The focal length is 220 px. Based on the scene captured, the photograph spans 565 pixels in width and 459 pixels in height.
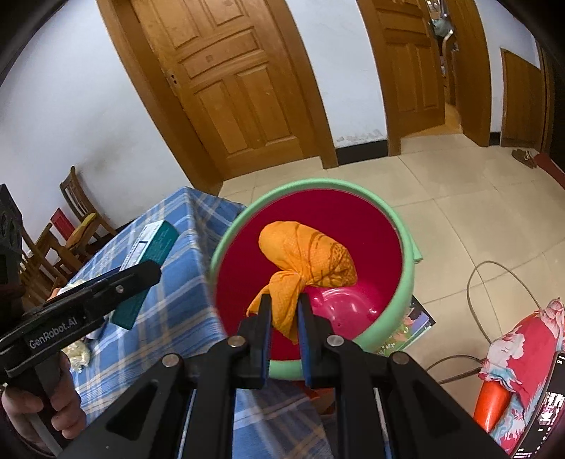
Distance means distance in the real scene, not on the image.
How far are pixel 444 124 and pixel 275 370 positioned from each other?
7.275 ft

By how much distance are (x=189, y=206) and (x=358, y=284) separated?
1.149ft

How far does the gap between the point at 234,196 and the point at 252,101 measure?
65.9cm

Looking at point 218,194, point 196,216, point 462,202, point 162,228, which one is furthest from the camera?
point 218,194

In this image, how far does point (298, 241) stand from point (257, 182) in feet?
4.644

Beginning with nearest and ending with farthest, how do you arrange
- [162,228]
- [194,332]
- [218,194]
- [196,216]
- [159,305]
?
[162,228]
[194,332]
[159,305]
[196,216]
[218,194]

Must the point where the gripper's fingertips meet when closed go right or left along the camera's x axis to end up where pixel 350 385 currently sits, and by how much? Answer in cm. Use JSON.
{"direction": "right", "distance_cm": 2.0}

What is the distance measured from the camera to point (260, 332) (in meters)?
0.084

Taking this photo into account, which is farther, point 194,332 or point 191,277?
point 191,277

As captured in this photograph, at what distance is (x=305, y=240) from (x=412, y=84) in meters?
1.780

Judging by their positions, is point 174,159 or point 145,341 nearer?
point 145,341

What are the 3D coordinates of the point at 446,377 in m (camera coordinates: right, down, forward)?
(0.492, 0.397, 0.418)

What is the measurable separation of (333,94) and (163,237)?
1.190 meters

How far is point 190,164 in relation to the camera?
49.64 inches

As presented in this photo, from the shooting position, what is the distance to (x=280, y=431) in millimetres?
130

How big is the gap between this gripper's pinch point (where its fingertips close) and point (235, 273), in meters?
0.191

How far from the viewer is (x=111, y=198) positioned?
4.580 ft

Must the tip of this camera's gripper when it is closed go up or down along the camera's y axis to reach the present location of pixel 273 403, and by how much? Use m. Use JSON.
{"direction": "down", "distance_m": 0.112}

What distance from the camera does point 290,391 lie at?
0.675ft

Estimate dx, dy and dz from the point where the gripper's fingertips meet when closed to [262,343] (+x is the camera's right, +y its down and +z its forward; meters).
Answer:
(-0.009, 0.002, -0.051)

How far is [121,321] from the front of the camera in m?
0.114

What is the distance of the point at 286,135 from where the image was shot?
1344mm

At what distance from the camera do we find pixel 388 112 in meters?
0.974

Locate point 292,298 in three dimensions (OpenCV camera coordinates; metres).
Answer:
(0.005, 0.027, 0.108)

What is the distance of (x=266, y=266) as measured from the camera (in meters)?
0.358

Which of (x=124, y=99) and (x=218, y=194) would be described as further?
(x=218, y=194)

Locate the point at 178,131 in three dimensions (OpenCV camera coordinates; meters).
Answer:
(-0.671, -0.730, 1.130)
